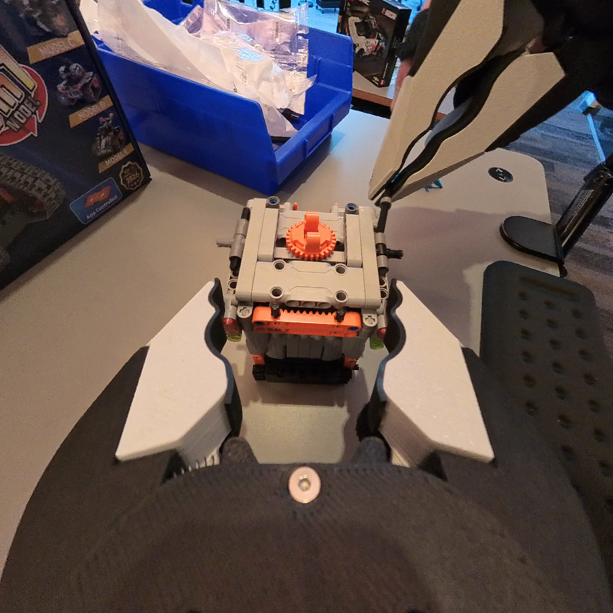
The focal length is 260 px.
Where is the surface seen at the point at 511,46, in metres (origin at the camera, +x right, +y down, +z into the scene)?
(0.104, -0.131, 0.130)

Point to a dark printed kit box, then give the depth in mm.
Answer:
[49,132], 210 mm

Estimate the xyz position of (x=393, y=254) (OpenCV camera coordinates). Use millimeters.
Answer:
(51, -31, 150)

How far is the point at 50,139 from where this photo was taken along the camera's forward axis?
0.212 metres

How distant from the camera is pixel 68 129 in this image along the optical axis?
220 mm

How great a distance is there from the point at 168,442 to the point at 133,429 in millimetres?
10

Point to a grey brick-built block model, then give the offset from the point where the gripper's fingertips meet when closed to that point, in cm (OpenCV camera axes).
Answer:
[308, 275], offset (0.1, -0.1, -1.9)

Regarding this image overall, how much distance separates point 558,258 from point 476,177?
0.157 m

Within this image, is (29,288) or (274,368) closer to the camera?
(274,368)

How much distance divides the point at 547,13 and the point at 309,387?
24.4 centimetres

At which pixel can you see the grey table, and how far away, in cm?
(99, 315), 22.5 cm

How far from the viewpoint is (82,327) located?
0.219 metres

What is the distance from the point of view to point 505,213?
0.333 m

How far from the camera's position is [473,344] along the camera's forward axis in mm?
235

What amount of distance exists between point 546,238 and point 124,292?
46.5cm

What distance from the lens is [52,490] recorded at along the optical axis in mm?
52

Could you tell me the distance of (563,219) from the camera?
1.104 ft

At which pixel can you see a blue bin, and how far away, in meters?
[215, 126], 0.265 meters

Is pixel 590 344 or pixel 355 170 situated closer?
pixel 590 344

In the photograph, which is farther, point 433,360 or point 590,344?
point 590,344

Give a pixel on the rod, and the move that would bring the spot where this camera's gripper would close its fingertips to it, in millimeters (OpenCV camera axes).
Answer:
(383, 215), offset (47, -40, 5)

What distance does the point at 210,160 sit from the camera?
313 mm

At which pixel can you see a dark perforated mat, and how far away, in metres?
(547, 365), 0.208 metres
